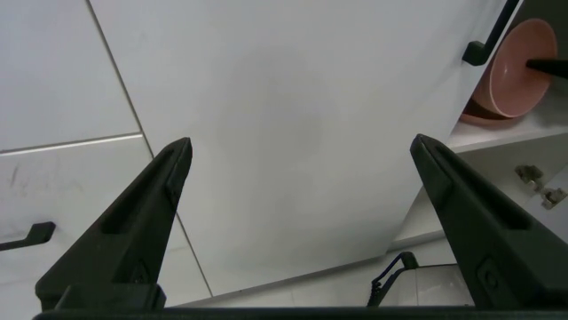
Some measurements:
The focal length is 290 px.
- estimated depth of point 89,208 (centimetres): 28.7
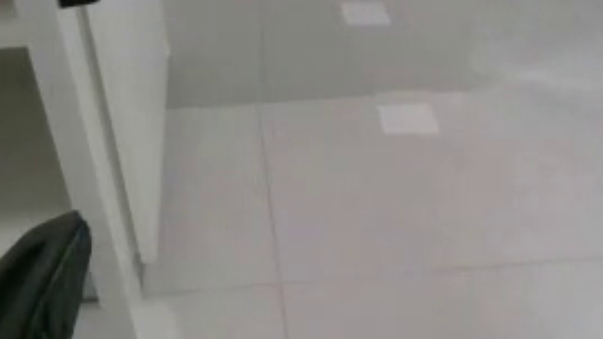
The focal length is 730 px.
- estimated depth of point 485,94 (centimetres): 116.6
